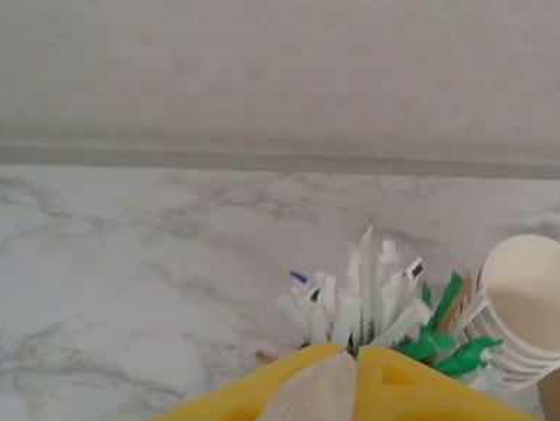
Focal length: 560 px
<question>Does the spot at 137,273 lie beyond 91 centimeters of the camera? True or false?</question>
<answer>False.</answer>
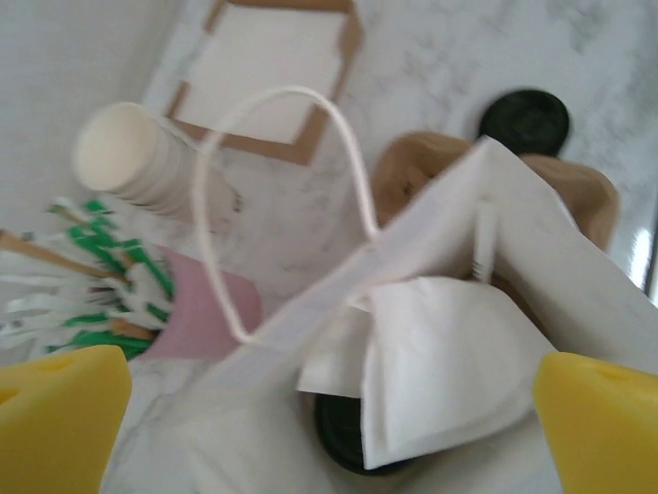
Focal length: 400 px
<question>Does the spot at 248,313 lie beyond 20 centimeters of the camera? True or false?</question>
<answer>True.</answer>
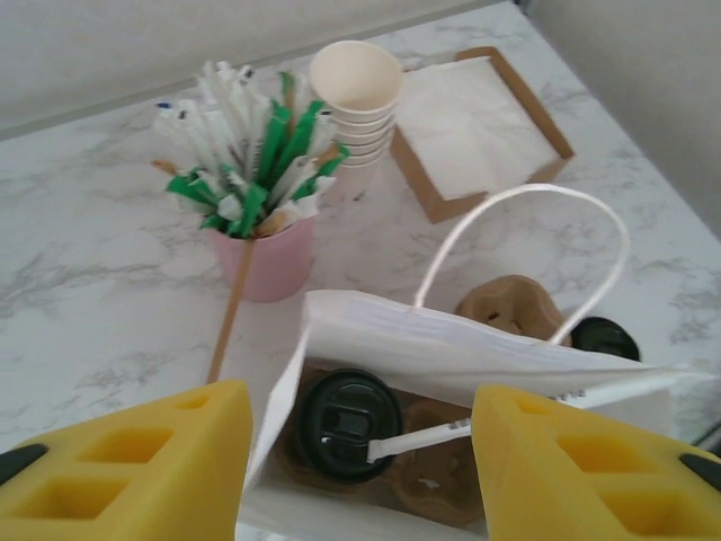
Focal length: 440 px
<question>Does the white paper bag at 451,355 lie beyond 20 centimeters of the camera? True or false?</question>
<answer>True.</answer>
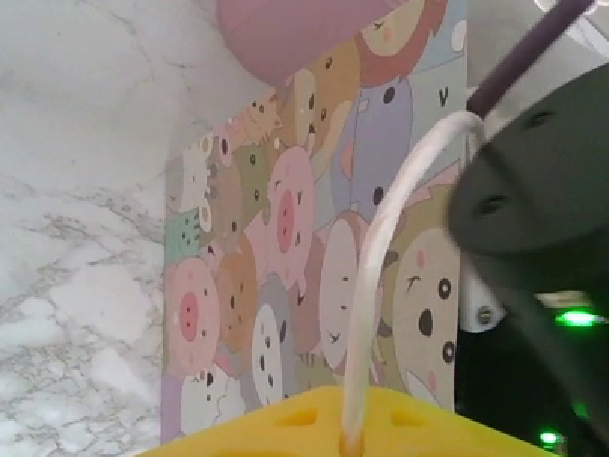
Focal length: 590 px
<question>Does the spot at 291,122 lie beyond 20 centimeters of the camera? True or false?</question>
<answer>True.</answer>
